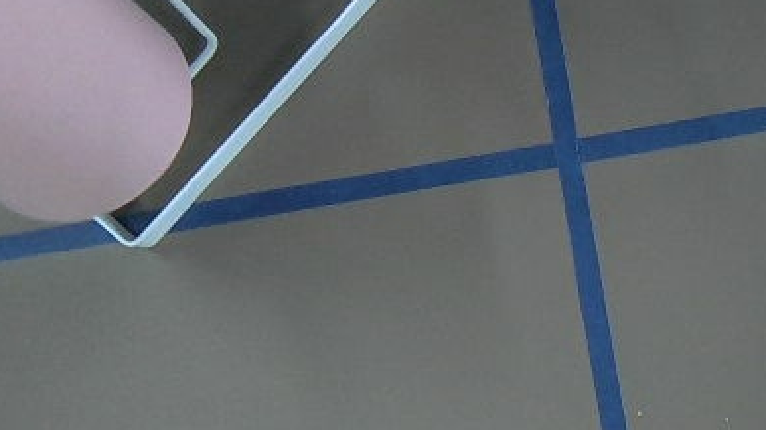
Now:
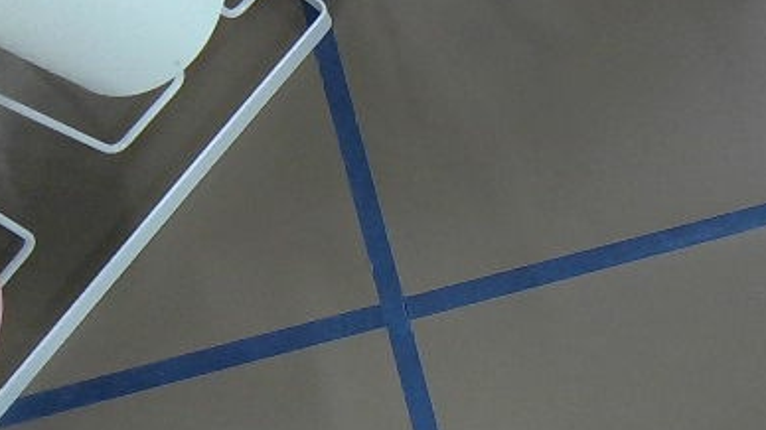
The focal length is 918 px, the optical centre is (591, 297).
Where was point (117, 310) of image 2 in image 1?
[292, 124]
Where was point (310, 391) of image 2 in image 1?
[477, 225]
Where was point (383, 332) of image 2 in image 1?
[554, 172]
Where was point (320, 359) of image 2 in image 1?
[489, 194]
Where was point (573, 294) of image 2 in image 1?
[755, 151]
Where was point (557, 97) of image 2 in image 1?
out of view
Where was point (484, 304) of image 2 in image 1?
[661, 153]
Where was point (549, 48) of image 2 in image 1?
out of view
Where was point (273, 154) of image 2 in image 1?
out of view
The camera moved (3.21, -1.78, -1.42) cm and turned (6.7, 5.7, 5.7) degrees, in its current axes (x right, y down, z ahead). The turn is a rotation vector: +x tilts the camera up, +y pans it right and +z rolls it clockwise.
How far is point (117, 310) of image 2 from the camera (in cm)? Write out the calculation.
Match in image 1: (292, 124)
Lens distortion: small
Without the rotation = (292, 124) rotated by (-6.7, -5.7, -5.7) degrees = (181, 264)
Parallax in x = 181 − 117 = 64 px
Pixels from centre = 181 − 591 = -410 px
Depth = (focal length × move right − pixels from centre × move ahead) / parallax = (918 × 3.21 − (-410) × (-1.42)) / 64 = (2946.78 − 582.2) / 64 = 2364.58 / 64 = 36.9 cm
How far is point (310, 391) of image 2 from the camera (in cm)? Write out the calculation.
Match in image 1: (477, 225)
Lens distortion: small
Without the rotation = (477, 225) rotated by (-6.7, -5.7, -5.7) degrees = (382, 349)
Parallax in x = 382 − 310 = 72 px
Pixels from centre = 382 − 591 = -209 px
Depth = (focal length × move right − pixels from centre × move ahead) / parallax = (918 × 3.21 − (-209) × (-1.42)) / 72 = (2946.78 − 296.78) / 72 = 2650 / 72 = 36.8 cm
